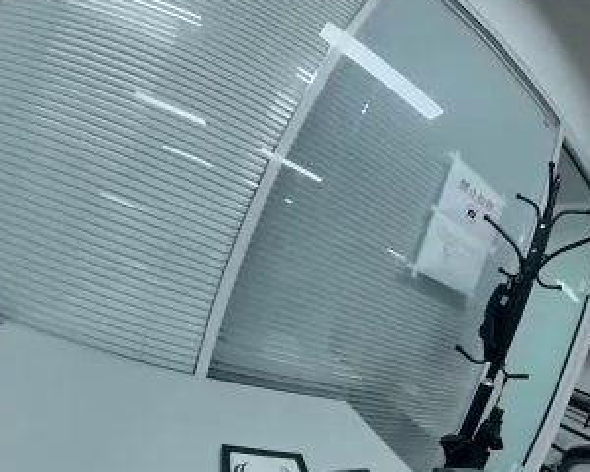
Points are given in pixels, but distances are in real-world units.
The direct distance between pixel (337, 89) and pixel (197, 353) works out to 0.850 metres.
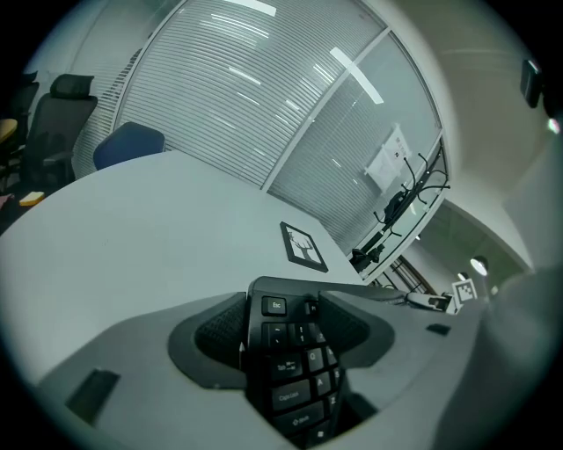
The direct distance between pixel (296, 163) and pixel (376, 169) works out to 0.604 metres.
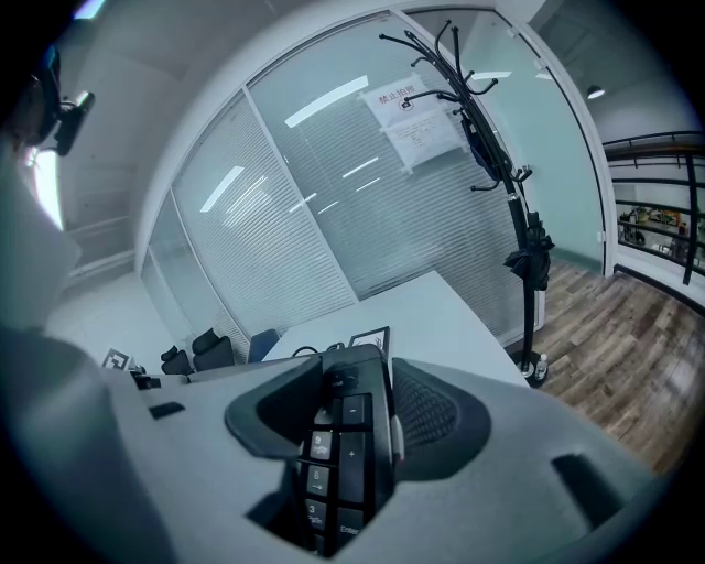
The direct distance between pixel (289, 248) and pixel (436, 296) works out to 0.792 metres.
